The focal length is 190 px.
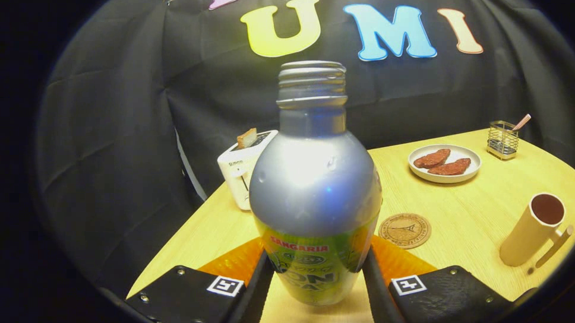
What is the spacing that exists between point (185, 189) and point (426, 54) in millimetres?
1220

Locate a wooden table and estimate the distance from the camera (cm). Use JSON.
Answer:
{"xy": [468, 215], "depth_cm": 21.6}

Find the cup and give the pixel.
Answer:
[533,228]

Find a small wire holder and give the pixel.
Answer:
[502, 139]

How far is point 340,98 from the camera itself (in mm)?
74

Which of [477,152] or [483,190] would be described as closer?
[483,190]

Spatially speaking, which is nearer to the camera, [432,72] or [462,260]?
[462,260]

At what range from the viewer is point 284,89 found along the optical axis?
7.8cm

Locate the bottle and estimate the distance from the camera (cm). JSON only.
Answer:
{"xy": [313, 186], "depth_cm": 7.2}

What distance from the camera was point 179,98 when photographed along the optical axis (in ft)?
2.485

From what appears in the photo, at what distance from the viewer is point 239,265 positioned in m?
0.100

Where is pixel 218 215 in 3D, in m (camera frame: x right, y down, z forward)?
(-0.181, 0.157, 0.459)

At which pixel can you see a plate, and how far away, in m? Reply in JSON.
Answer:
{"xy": [445, 163], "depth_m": 0.372}

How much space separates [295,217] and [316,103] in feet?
0.172

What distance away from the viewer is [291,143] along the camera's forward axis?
0.081m

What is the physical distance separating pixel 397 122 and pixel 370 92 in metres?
0.159

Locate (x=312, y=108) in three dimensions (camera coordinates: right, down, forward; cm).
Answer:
(0.9, -2.4, 7.4)

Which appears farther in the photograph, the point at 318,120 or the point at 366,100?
the point at 366,100

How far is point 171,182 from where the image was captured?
77.4 centimetres

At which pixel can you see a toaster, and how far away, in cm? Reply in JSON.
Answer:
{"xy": [243, 171], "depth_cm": 38.7}

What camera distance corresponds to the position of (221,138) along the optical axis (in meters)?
0.792

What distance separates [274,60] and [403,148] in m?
0.570

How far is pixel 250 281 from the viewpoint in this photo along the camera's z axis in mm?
83
